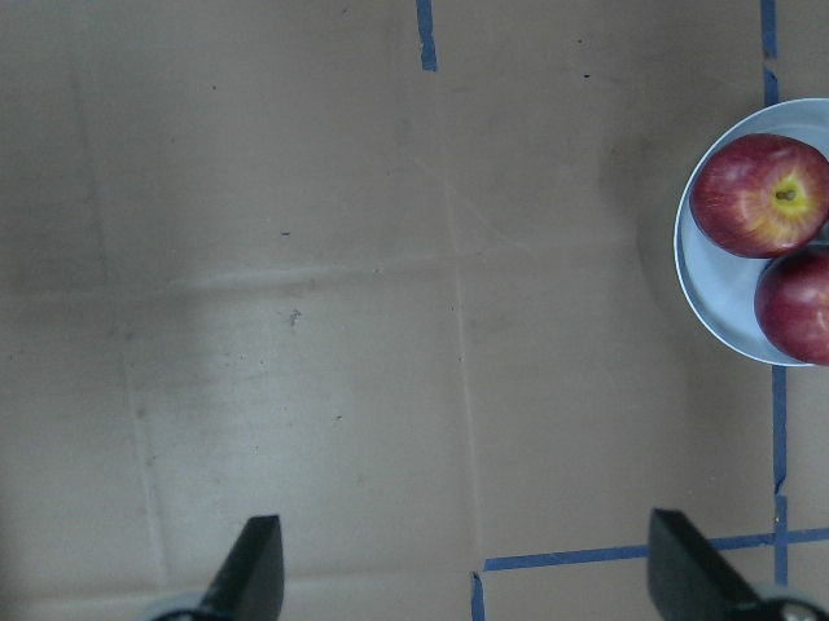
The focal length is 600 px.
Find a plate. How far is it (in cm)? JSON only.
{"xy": [718, 281], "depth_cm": 43.0}
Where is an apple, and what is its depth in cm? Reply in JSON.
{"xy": [760, 190], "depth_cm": 35.8}
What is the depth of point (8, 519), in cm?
46.7
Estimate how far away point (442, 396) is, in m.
0.451
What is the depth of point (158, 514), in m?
0.465
